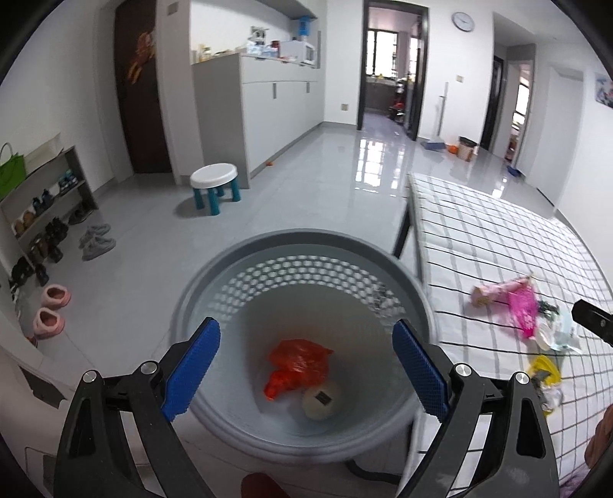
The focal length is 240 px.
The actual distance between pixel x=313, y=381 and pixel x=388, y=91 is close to 478.2 cm.
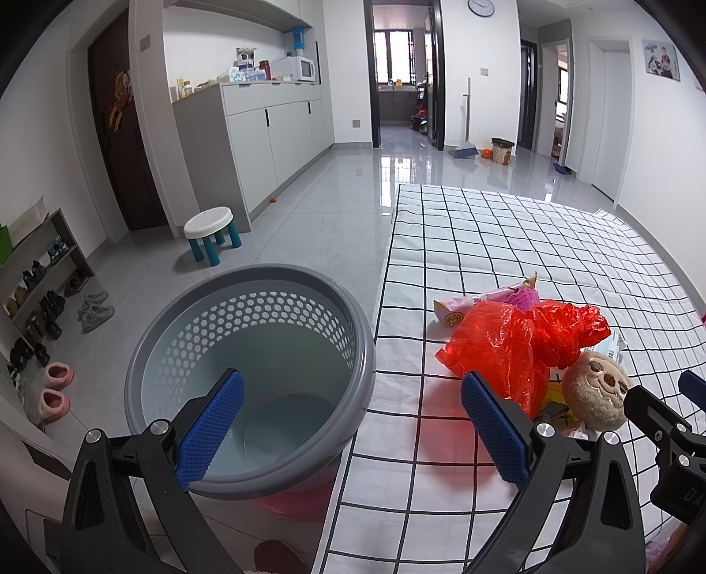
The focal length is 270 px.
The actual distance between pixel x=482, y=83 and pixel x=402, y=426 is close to 330.7 cm.
